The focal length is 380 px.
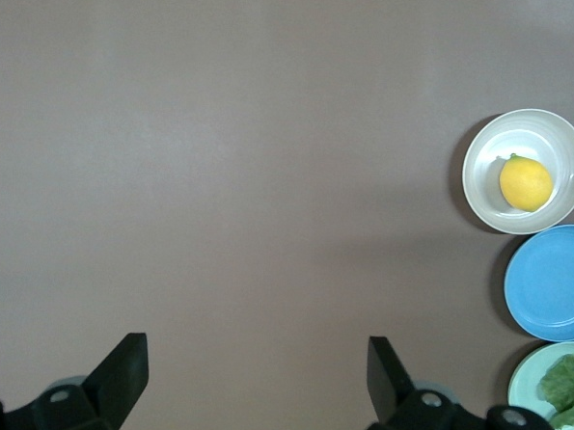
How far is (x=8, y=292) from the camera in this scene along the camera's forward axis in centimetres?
63.0

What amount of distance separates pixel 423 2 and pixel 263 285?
522 mm

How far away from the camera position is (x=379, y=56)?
23.33 inches

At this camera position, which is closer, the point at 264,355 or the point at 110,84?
the point at 110,84

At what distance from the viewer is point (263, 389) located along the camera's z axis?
2.144 feet

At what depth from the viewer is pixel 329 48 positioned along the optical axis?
1.938 feet

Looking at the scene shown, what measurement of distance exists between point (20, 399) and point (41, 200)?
0.359 metres

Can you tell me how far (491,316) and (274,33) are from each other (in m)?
0.596

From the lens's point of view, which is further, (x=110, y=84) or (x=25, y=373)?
(x=25, y=373)

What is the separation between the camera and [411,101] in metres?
0.601

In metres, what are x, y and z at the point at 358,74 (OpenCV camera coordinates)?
(0.114, -0.224, 0.596)

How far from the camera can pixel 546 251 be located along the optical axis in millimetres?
624

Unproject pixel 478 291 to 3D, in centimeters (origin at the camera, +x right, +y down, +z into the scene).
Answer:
(32.5, 13.1, 63.8)

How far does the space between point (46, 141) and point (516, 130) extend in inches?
29.92

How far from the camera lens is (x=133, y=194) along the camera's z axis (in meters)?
0.614

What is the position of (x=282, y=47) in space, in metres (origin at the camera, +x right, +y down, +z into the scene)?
(-0.008, -0.266, 0.590)

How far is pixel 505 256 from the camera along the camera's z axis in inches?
24.88

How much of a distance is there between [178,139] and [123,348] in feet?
1.675

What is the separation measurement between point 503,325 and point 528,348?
62mm

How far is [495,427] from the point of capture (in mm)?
94

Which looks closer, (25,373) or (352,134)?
(352,134)
